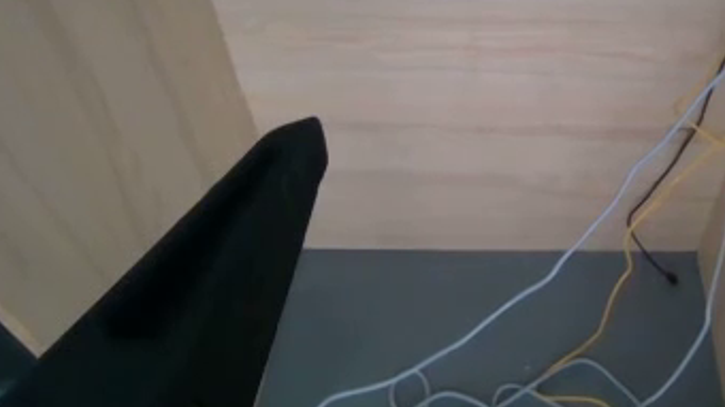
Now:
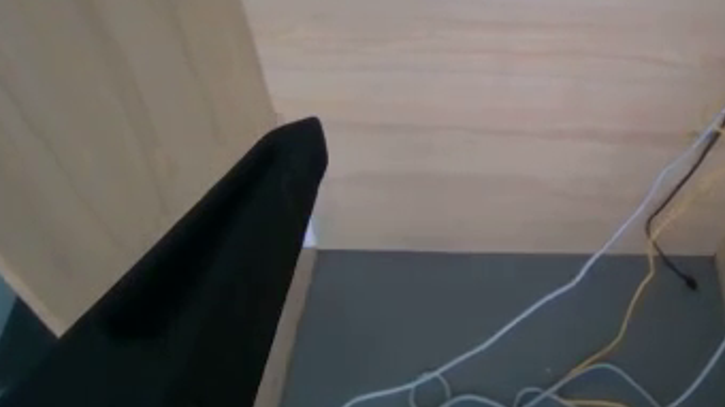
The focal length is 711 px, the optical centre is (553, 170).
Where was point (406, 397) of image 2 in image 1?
[385, 394]
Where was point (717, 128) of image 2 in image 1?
[691, 124]
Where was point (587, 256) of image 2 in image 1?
[561, 253]
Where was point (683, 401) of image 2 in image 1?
[660, 396]
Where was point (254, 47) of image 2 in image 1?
[226, 47]
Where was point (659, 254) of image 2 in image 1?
[641, 250]
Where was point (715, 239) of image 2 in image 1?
[695, 234]
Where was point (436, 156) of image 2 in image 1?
[412, 154]
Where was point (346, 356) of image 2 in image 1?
[325, 355]
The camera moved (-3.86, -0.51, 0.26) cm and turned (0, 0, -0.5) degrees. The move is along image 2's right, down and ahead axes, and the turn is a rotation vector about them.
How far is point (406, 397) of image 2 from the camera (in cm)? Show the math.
Match in image 1: (385, 394)
Lens distortion: small
With the camera's turn undone = (385, 394) rotated by (0, 0, 0.5) degrees = (383, 393)
Parallax in x = 383 - 406 = -23 px
Pixels from centre = 383 - 553 = -170 px
Depth = (focal length × move right - pixels from centre × move ahead) / parallax = (711 × (-3.86) - (-170) × 0.26) / (-23) = (-2744.46 - (-44.2)) / (-23) = -2700.26 / (-23) = 117.4 cm
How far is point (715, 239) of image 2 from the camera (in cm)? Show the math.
Match in image 1: (695, 234)
Lens distortion: small
With the camera's turn undone = (695, 234) rotated by (0, 0, 0.5) degrees = (694, 235)
Parallax in x = 694 - 715 = -21 px
Pixels from centre = 694 - 553 = 141 px
Depth = (focal length × move right - pixels from centre × move ahead) / parallax = (711 × (-3.86) - 141 × 0.26) / (-21) = (-2744.46 - 36.66) / (-21) = -2781.12 / (-21) = 132.4 cm
